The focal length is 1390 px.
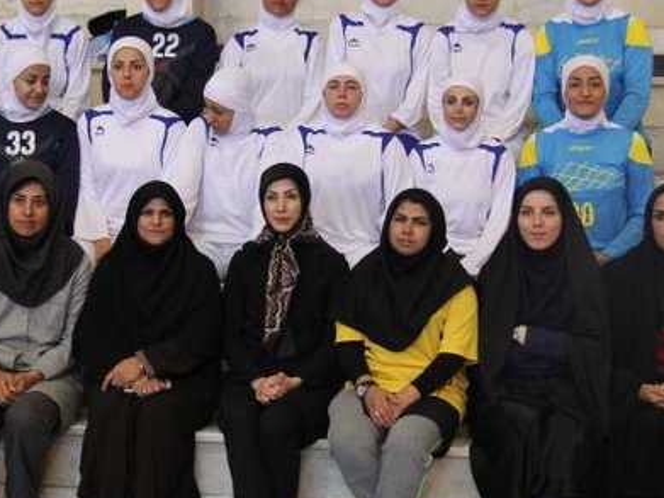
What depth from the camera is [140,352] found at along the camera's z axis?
476 centimetres

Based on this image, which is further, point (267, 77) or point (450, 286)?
point (267, 77)

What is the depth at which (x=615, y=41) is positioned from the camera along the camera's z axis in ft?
20.0

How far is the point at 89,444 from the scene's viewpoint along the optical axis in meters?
4.57

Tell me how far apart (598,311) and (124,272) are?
164 cm

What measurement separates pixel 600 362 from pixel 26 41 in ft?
9.81

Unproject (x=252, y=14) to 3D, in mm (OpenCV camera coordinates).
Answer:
(-468, -1372, 8127)

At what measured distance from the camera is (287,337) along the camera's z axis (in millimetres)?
4842

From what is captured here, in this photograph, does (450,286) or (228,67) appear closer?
(450,286)

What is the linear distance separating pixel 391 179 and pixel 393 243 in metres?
0.83

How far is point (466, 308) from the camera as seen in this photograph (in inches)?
184

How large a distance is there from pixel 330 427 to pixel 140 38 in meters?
2.42

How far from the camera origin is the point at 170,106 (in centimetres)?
626

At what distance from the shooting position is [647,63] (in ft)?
19.9

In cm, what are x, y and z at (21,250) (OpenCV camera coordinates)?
(-111, 1, 489)

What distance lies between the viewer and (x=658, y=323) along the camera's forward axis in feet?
15.2

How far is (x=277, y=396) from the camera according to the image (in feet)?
15.4

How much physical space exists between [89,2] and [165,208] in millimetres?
3698

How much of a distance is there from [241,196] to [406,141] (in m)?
0.72

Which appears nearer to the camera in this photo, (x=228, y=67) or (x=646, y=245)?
(x=646, y=245)

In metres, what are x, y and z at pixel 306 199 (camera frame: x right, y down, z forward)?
(-0.09, -0.17, 4.93)
